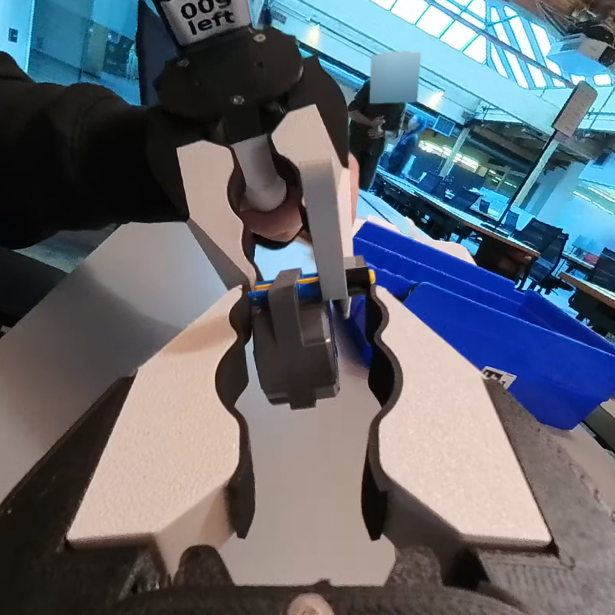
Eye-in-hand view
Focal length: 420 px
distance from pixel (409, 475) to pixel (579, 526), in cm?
2.6 cm
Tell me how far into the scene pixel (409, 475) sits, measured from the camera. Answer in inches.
2.7 in
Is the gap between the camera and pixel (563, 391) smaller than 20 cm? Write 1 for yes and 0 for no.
0
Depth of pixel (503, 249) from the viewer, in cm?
366.1 cm
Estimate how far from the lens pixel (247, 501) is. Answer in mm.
75 mm
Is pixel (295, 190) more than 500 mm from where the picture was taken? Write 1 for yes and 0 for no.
0
